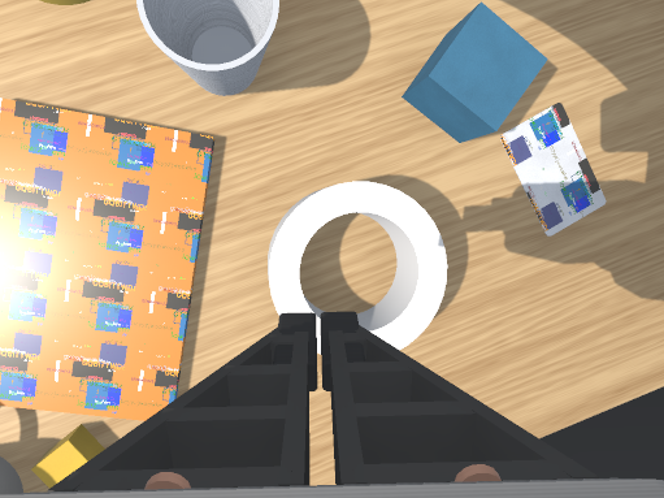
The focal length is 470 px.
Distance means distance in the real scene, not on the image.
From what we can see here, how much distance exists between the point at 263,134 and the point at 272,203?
48 millimetres

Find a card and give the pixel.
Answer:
(552, 169)

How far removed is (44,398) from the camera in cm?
30.8

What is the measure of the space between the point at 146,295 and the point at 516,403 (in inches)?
11.39

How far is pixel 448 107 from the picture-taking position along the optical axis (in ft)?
1.008

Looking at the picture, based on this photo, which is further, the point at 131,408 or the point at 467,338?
the point at 467,338

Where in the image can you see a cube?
(474, 76)

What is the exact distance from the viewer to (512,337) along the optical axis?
36.9 centimetres

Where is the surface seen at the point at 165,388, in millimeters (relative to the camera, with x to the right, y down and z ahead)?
(-114, 95, 320)

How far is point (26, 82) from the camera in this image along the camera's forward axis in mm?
302

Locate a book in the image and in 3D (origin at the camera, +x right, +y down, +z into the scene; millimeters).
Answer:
(85,263), at (-162, 9, 305)

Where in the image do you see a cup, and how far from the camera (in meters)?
(209, 8), 0.289 meters

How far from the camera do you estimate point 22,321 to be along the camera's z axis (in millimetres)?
302

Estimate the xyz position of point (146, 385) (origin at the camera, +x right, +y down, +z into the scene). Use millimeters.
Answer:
(-126, 93, 318)

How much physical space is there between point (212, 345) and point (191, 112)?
0.533ft

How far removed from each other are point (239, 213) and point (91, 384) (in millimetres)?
152

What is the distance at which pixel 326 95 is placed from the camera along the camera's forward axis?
0.332 meters

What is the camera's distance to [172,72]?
31.5cm

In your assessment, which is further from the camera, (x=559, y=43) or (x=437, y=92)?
(x=559, y=43)

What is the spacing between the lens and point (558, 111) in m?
0.358

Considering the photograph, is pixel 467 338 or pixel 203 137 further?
pixel 467 338

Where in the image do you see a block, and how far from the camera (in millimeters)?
(66, 457), 303 millimeters
